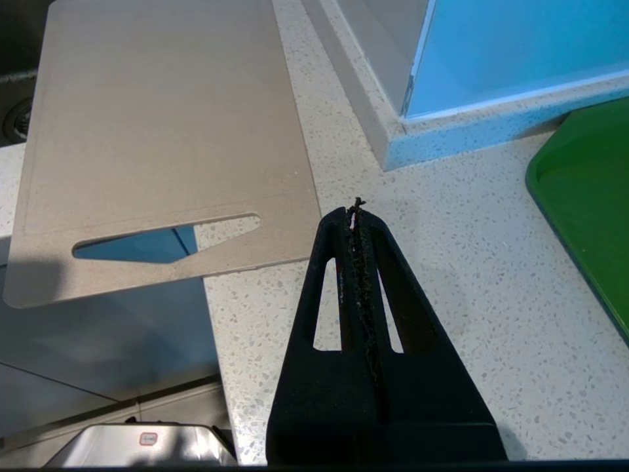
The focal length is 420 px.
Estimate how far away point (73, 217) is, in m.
0.368
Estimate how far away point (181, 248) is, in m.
0.377
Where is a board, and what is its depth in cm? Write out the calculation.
Location: (166, 131)
Endpoints: (24, 157), (297, 110)
Apparent size = √((297 − 24)² + (157 − 110)²) = 277 px
Real size ≈ 26.0 cm
Distance = focal length × real size / apparent size = 420 × 26.0 / 277 = 39.4 cm
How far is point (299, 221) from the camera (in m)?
0.366
